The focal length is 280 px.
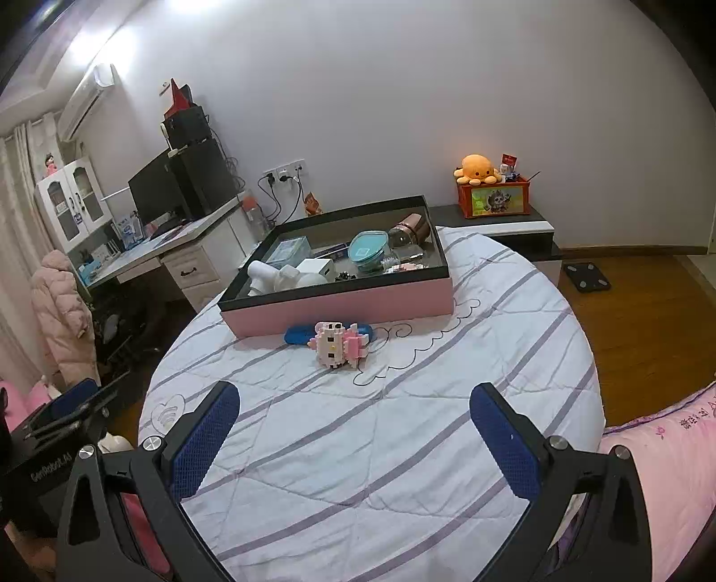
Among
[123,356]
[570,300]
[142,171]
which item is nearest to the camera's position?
[570,300]

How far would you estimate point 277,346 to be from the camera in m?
0.320

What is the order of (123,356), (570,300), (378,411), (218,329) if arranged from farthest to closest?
(123,356), (570,300), (218,329), (378,411)

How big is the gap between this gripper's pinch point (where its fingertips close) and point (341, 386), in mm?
130

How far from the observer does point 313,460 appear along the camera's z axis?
199 mm

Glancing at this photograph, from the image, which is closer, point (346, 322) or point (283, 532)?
point (283, 532)

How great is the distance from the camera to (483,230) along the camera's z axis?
3.348 feet

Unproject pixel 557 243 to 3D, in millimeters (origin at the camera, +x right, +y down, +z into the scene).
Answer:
(1222, -381, 1289)

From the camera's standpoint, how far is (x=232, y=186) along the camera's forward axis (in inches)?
51.47

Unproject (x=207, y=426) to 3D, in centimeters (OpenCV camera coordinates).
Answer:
(-5.1, 4.1, 8.0)

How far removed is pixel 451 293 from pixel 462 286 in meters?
0.050

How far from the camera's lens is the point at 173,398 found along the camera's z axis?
288 mm

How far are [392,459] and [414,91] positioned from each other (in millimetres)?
1387

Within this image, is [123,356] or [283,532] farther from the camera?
[123,356]

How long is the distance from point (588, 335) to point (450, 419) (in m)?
1.216

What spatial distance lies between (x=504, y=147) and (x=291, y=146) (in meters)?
1.081

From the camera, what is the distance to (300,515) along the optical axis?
16.1cm

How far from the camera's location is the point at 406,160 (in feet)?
3.945

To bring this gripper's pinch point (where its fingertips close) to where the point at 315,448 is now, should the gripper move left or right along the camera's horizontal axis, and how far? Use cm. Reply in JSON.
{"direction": "left", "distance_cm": 3.2}

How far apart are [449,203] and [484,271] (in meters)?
1.152

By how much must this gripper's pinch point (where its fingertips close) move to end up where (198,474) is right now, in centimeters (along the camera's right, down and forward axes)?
(-5.2, 1.8, -6.1)

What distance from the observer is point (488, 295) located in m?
0.286

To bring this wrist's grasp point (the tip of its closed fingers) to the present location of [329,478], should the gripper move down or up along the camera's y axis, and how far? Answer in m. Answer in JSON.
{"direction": "down", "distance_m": 0.095}

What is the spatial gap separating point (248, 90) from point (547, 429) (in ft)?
5.378

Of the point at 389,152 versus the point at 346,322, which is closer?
the point at 346,322

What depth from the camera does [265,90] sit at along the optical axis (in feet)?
3.366

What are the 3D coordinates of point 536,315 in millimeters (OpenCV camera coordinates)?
(192, 9, 243)
